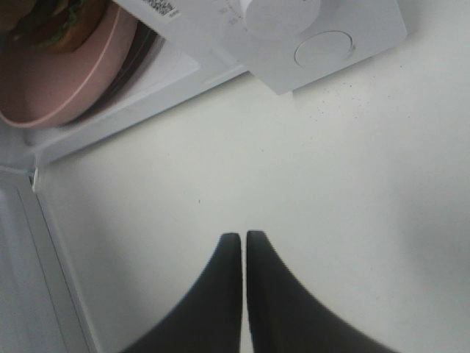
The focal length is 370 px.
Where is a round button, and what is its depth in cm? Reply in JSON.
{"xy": [323, 49], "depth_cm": 21.9}
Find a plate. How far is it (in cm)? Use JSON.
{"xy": [66, 80], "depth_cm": 32.8}
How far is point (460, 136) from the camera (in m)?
0.211
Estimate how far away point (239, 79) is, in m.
0.300
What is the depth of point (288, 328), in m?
0.069
